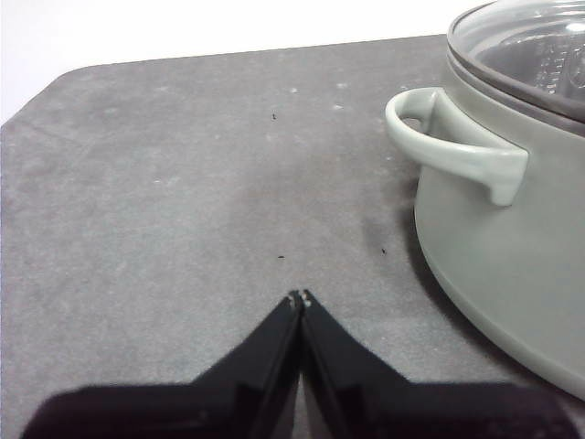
<question>Please determine how far apart the surface at (290, 316) and the surface at (427, 198) are. Use centimetres. Number only.</question>
<answer>16.3</answer>
<question>What's the depth of the surface at (496, 256) in this frame in centimetres? Number only.</question>
<answer>18.9</answer>
<question>I need to know which of the surface at (290, 316) and the surface at (291, 64) is farther from the camera.</question>
<answer>surface at (291, 64)</answer>
<question>Can you tell how far the surface at (427, 198) is from the camera in centimetres? Number only.</question>
<answer>24.6</answer>
